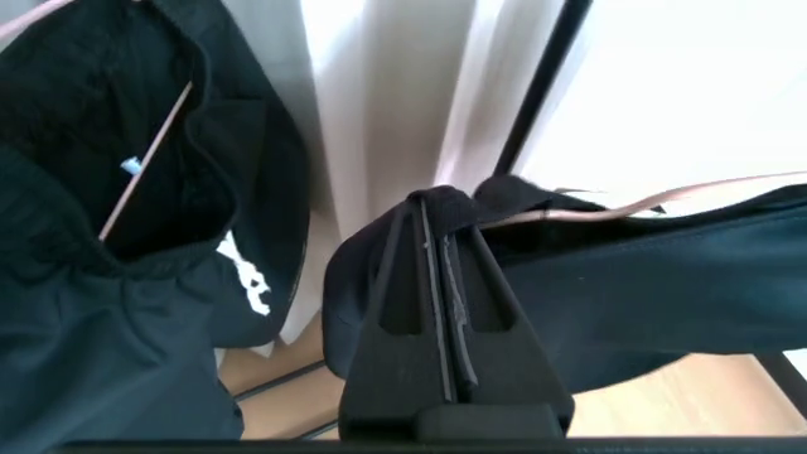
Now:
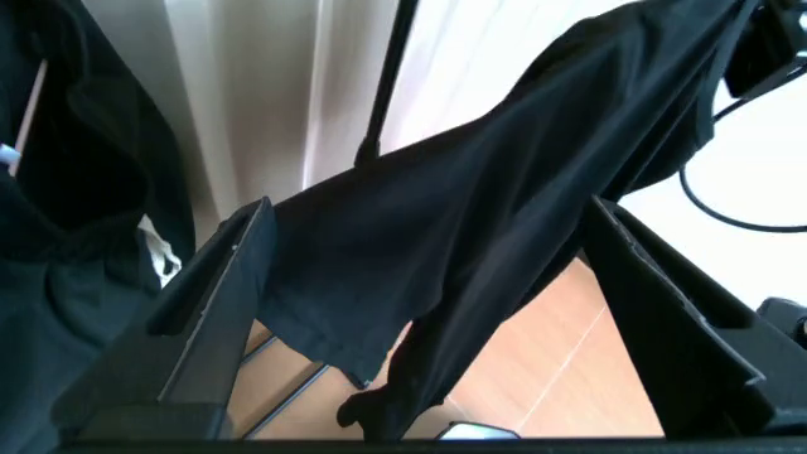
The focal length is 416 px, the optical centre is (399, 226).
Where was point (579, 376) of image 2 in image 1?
out of view
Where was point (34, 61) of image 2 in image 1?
[179, 83]
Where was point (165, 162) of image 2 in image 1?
[290, 172]
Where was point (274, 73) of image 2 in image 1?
[415, 96]
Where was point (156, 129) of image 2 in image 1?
[290, 141]
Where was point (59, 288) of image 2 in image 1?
[129, 298]
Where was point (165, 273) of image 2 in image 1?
[252, 285]
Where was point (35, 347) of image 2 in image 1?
[97, 348]
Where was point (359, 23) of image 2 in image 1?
[514, 52]
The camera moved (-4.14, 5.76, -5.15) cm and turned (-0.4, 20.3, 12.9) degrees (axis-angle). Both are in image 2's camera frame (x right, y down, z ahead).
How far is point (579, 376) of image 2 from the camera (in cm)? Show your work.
In image 1: out of view, so can't triangulate
Depth by eye ≈ 138.1 cm
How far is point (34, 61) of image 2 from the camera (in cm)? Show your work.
In image 1: (179, 83)
Lens distortion: small
Corrected for the turn = (179, 83) rotated by (0.4, -20.3, -12.9) degrees = (-108, 121)
Parallax in x = -108 − 34 = -142 px
Pixels from centre = -108 − 399 = -507 px
Depth = (focal length × move right − pixels from centre × move ahead) ÷ parallax = (416 × (-4.14) − (-507) × (-5.15)) ÷ (-142) = (-1722.24 − 2611.05) ÷ (-142) = -4333.29 ÷ (-142) = 30.5 cm
